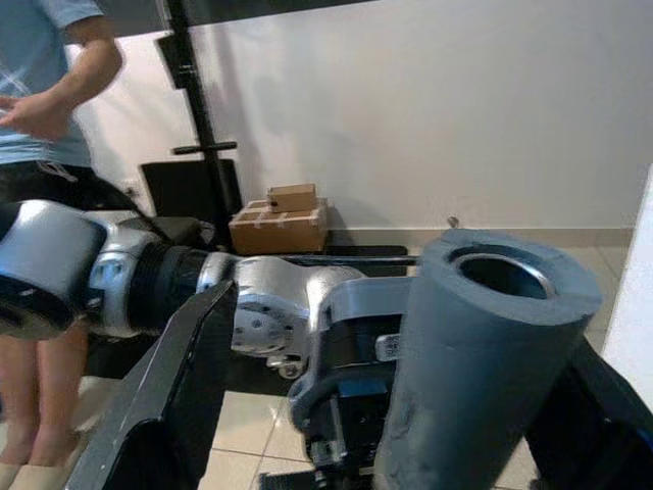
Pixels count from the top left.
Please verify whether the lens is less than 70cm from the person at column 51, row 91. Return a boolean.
false
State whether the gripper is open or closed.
The gripper is open, with its jaws spread apart.
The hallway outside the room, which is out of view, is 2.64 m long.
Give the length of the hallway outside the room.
2.64 m
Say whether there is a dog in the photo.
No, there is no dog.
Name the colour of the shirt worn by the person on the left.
The shirt is light blue.
